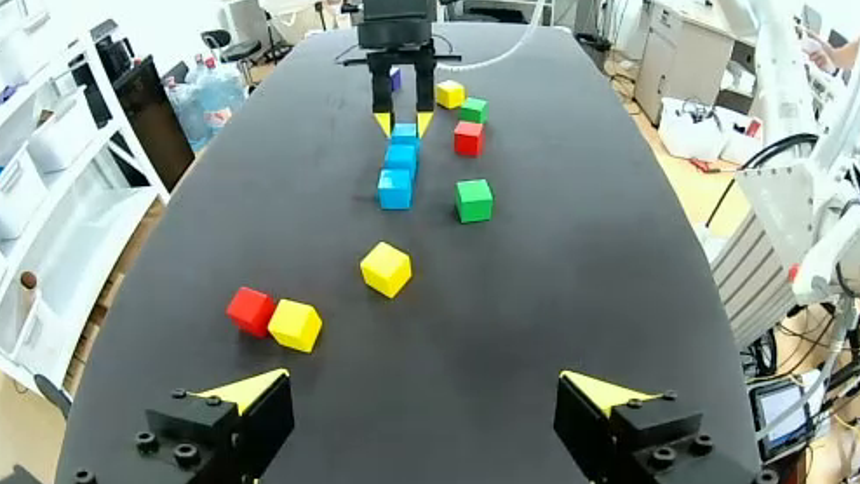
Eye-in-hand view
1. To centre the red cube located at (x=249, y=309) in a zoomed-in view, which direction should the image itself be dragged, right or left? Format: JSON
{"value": "right"}
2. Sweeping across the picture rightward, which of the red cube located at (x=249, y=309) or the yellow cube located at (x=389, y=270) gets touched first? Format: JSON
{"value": "the red cube"}
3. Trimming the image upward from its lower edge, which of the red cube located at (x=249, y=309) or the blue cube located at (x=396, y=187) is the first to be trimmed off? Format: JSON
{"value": "the red cube"}
